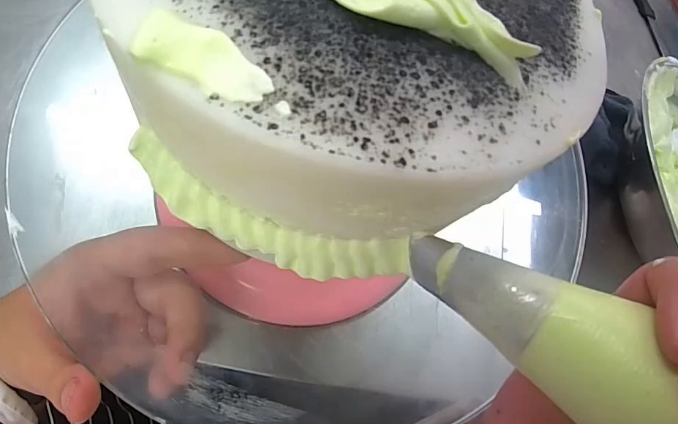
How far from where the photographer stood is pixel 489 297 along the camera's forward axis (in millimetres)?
111

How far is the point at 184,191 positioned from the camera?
11.9 centimetres

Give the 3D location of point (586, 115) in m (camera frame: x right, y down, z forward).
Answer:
(0.063, -0.025, 0.099)

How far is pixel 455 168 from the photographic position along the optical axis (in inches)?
3.32

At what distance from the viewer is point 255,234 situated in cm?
12.3

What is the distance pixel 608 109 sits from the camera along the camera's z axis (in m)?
0.36

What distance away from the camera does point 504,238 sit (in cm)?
31.6

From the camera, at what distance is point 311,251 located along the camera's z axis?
126 mm

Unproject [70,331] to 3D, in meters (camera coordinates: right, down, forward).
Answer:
(-0.122, 0.052, 0.173)

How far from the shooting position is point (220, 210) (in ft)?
0.40

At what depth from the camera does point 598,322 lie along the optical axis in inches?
3.80
